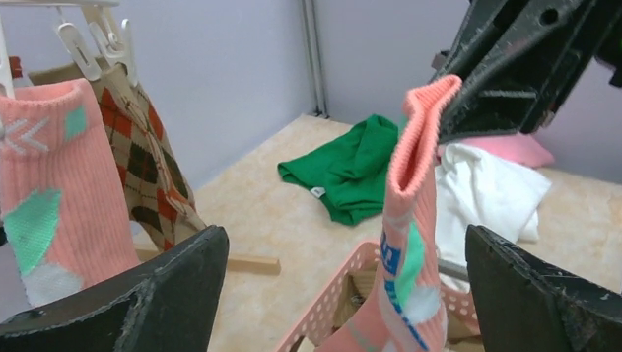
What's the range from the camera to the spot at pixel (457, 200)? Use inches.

24.8 inches or so.

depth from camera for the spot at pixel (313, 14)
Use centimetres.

It's roughly 97.0 centimetres from the lens.

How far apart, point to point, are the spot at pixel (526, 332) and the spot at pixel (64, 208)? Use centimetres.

Estimated: 21.8 centimetres.

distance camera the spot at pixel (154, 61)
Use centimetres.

Roughly 72.8 centimetres from the viewpoint.

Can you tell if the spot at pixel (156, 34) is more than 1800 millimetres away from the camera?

No

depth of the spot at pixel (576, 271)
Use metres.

0.550 metres.

